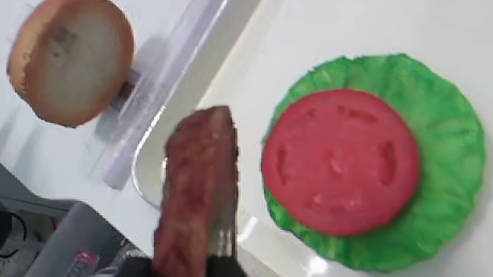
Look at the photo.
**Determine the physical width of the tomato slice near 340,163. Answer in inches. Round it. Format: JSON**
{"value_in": 3}

